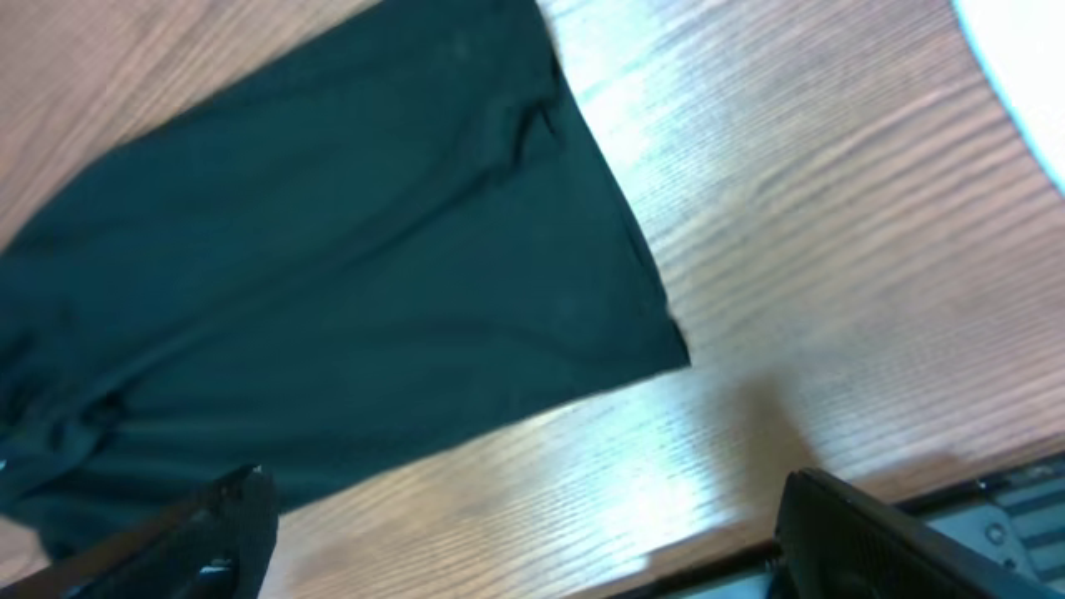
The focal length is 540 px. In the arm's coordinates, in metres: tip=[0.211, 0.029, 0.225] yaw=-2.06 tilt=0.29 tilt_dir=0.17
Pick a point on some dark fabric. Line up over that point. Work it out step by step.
Dark fabric: pixel (335, 277)
Where the gripper would land: (602, 279)
Gap right in the picture ≈ -0.177 m
Gap up in the picture ≈ -0.005 m
Picture right, in the arm's axes = (cos(yaw), sin(yaw)) = (cos(-2.06), sin(-2.06)) = (-0.470, -0.883)
Picture up, in the arm's axes = (-sin(yaw), cos(yaw)) = (0.883, -0.470)
Move = gap right × picture right + gap up × picture up = -0.177 × (-0.470, -0.883) + (-0.005) × (0.883, -0.470) = (0.079, 0.159) m
New position = tip + move = (0.211, 0.029) + (0.079, 0.159) = (0.290, 0.188) m
Length of the move = √(0.079² + 0.159²) = 0.178 m
Lined up already (within 0.02 m)? 0.178 ≥ 0.02, so no
